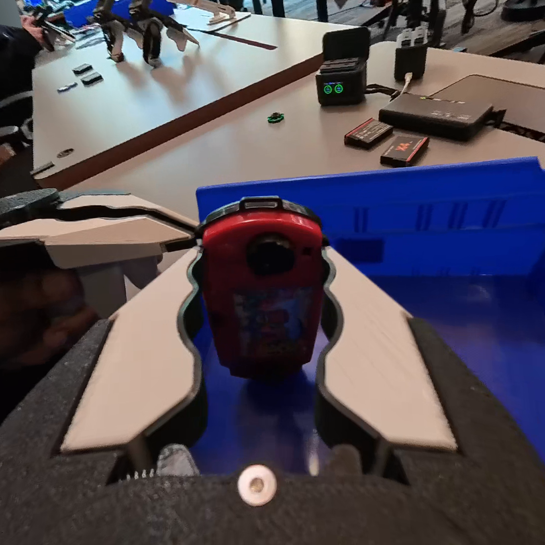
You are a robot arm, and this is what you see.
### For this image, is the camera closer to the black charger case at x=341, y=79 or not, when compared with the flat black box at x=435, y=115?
No

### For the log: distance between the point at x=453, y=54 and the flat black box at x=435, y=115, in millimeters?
Close to 268 mm.

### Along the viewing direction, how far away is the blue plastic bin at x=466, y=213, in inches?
The depth is 10 in.

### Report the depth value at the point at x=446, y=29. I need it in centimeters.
Around 265 cm.

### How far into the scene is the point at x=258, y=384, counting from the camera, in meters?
Close to 0.25 m.

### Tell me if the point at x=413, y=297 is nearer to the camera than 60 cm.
Yes

